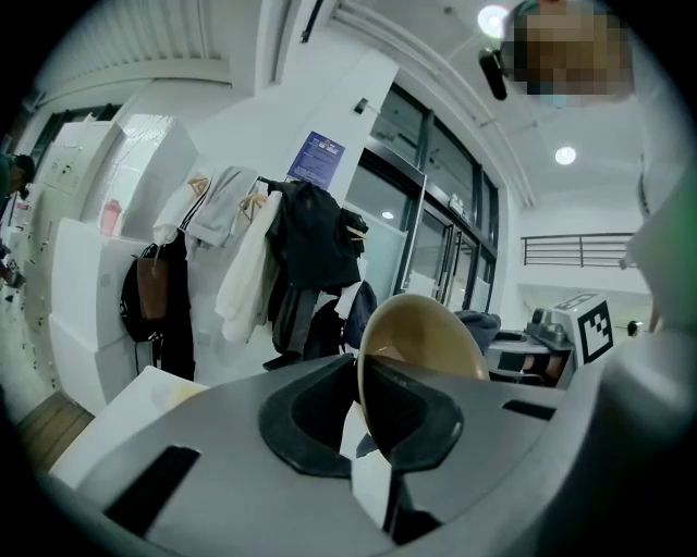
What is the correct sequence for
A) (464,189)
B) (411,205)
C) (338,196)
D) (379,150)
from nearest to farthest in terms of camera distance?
(338,196), (379,150), (411,205), (464,189)

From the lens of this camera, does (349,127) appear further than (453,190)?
No

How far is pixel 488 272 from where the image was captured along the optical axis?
297.1cm

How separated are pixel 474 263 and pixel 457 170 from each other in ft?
5.858

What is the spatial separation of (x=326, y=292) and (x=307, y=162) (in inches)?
36.02

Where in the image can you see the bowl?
(419, 342)

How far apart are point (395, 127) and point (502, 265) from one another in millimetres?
3356

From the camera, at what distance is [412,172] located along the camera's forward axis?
68.66 inches

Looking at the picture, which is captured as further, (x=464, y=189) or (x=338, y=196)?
(x=464, y=189)

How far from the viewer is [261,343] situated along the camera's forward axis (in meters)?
0.939

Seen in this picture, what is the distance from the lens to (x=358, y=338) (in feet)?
2.705

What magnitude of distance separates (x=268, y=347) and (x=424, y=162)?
281.4cm

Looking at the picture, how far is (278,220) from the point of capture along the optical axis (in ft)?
2.188

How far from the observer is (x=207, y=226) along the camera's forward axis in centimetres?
55.4

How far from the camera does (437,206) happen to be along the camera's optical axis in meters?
2.026

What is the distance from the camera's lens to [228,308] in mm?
528

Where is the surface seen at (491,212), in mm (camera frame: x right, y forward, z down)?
(3339, 3113, -1515)

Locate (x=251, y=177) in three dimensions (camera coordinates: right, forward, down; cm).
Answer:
(-51.1, 67.9, -49.3)
